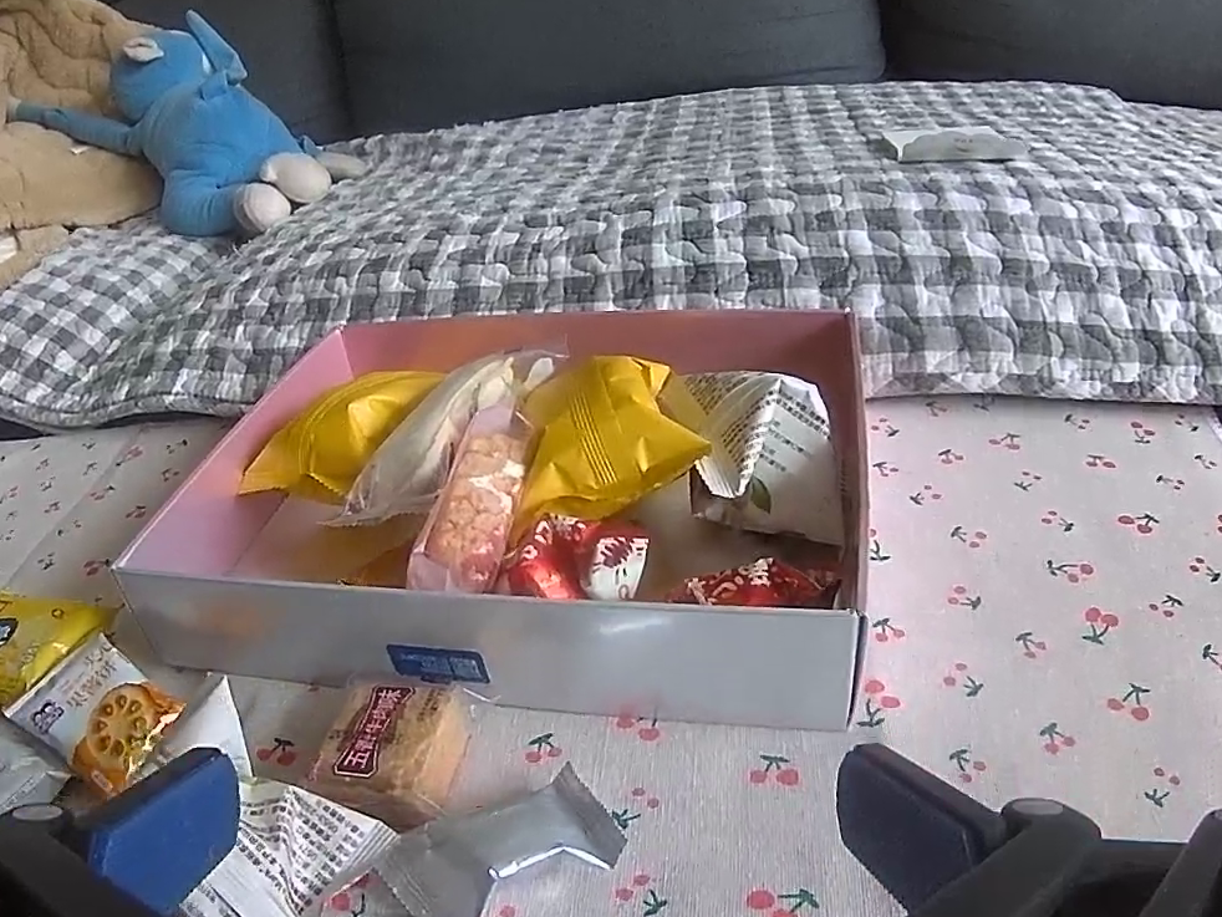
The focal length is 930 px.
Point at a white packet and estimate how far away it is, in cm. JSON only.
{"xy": [769, 475], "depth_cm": 31.3}
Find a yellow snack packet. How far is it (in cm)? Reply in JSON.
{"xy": [9, 645], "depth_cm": 33.3}
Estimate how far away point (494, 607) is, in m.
0.263
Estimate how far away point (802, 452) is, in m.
0.311
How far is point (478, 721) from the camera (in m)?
0.282
